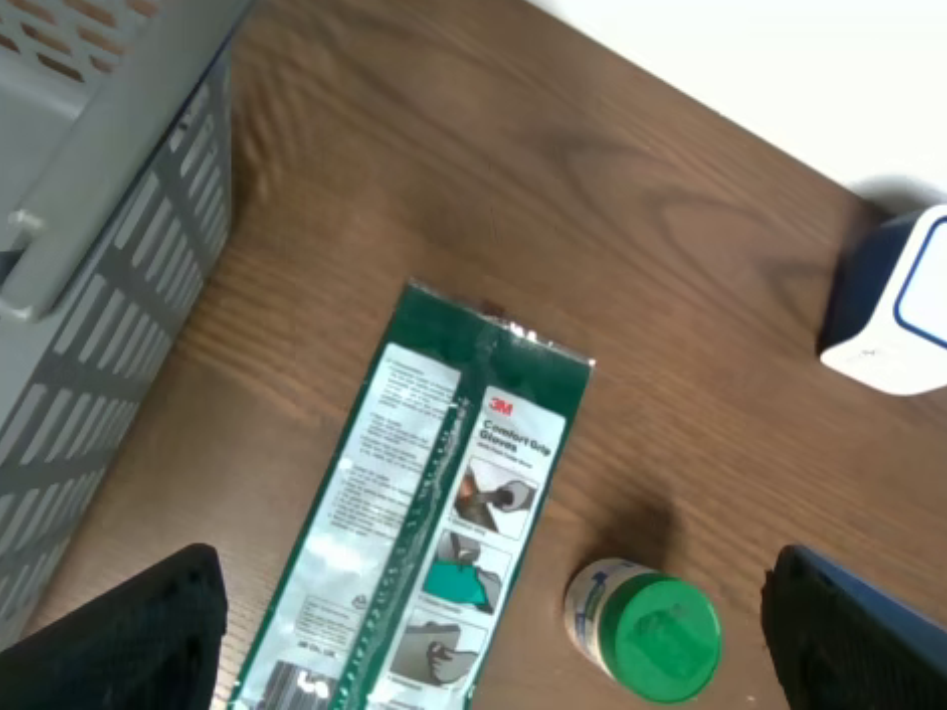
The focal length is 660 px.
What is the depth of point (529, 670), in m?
0.418
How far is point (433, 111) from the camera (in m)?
0.464
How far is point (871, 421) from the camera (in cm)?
51.5
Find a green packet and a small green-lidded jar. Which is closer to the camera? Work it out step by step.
Green packet: pixel (401, 572), depth ~ 39.5 cm
Small green-lidded jar: pixel (642, 622), depth ~ 35.8 cm
Comparison: 35.8 < 39.5
Closer: small green-lidded jar
